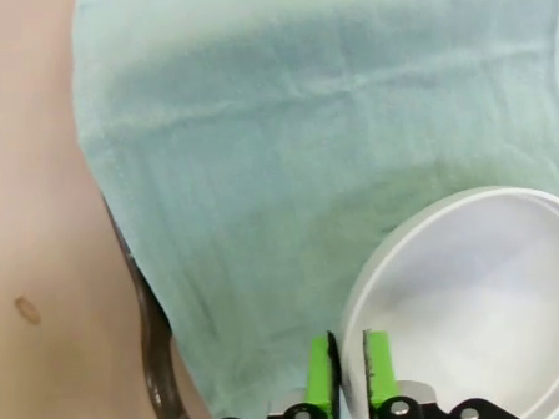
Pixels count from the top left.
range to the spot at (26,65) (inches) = 6.1
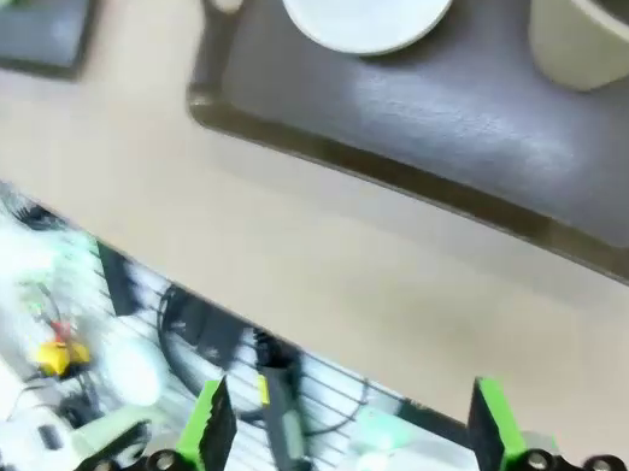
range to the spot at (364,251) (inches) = 13.2
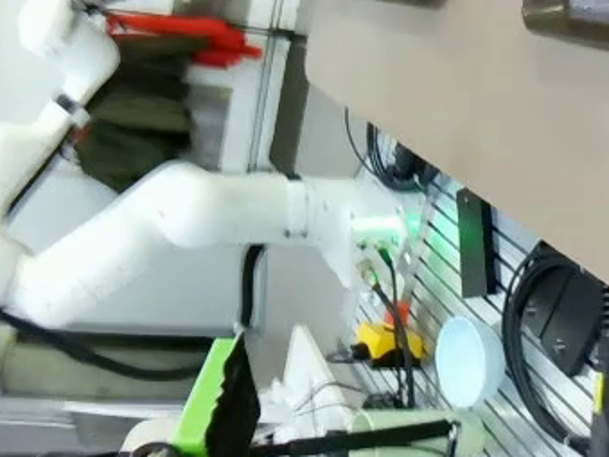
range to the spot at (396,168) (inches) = 39.0
